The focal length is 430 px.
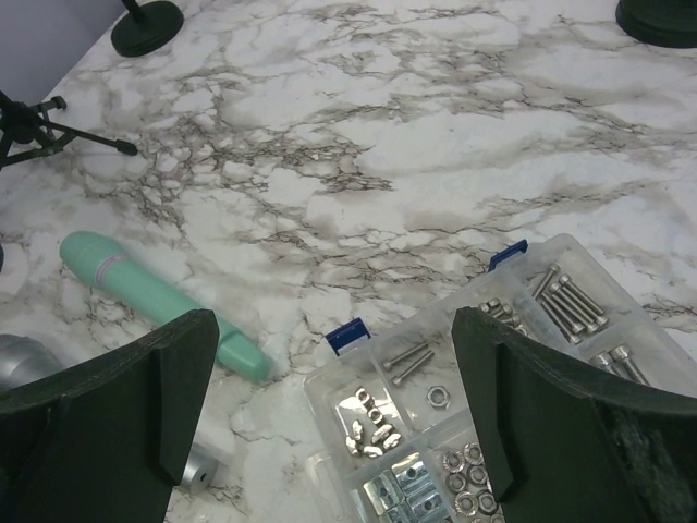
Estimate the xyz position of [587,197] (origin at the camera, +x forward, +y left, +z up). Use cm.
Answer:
(32.6, -18.2, 5.1)

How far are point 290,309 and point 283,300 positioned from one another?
11 millimetres

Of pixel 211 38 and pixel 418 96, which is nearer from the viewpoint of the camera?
pixel 418 96

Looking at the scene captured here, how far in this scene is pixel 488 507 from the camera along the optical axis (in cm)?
24.3

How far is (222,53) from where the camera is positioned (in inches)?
21.51

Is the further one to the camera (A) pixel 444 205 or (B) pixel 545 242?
(A) pixel 444 205

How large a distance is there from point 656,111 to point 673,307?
0.18m

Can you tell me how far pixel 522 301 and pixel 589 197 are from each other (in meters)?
0.12

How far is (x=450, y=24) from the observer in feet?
1.53

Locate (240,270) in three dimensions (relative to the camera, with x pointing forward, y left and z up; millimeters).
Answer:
(372, 97, -6)

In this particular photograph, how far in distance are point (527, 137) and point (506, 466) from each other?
1.080 feet

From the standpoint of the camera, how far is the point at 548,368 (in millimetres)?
88

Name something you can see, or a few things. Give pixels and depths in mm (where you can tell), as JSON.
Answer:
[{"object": "green microphone", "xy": [153, 300], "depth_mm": 340}, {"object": "silver microphone", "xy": [199, 476], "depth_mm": 277}, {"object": "clear box", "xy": [327, 381]}]

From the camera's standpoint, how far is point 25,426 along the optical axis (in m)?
0.06

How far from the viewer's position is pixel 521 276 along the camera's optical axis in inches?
11.76

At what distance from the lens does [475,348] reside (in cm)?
12.7

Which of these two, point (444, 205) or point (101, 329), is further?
point (101, 329)

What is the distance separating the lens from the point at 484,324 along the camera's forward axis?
121 millimetres
